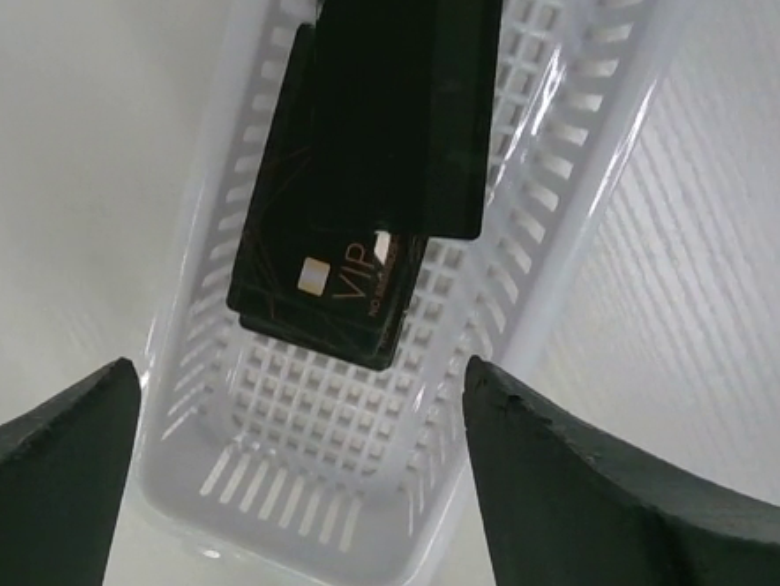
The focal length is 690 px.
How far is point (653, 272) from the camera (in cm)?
21.8
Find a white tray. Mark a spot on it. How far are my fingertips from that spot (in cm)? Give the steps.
Where the fingertips would meet: pixel (300, 375), depth ~ 14.9 cm
White tray: pixel (307, 461), depth ~ 25.6 cm
Ahead = object depth - fingertip depth = 25.6 - 14.9 = 10.7 cm
Right of the fingertips ~ 0.0 cm
Down from the fingertips ~ 4.7 cm
Total distance = sqrt(ahead**2 + right**2 + down**2) = sqrt(10.7**2 + 0.0**2 + 4.7**2) = 11.7 cm
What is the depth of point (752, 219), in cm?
20.9
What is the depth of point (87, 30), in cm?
23.3
